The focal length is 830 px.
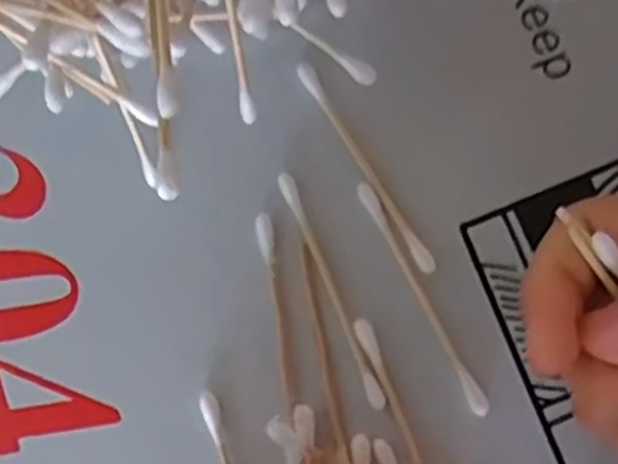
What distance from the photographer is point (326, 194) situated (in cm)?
23.9

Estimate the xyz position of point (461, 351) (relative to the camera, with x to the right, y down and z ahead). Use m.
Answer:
(0.042, 0.033, 0.232)

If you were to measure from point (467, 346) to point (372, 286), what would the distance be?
3.1cm

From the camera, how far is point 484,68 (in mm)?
256

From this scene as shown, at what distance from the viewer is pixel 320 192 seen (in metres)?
0.240

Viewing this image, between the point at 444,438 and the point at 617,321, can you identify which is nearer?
the point at 617,321

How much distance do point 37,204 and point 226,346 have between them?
6.9 cm

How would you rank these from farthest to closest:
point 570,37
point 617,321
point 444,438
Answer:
point 570,37, point 444,438, point 617,321

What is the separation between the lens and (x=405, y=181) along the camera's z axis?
242 mm

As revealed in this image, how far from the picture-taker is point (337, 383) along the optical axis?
0.229m

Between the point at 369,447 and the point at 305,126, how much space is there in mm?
93

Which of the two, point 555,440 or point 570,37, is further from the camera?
point 570,37

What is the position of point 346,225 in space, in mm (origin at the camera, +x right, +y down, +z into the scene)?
(11, -2, 237)

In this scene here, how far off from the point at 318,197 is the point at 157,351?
2.49 inches

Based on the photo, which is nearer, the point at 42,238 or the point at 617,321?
the point at 617,321

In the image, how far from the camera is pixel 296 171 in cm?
24.1

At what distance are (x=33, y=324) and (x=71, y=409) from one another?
0.026m

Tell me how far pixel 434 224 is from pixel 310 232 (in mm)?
36

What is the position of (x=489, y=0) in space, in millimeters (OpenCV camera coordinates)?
(56, -72, 258)

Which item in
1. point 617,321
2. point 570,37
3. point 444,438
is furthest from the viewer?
point 570,37

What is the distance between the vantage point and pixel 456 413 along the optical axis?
228 mm

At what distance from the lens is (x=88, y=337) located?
23.3 cm

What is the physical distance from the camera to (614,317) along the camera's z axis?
0.612ft
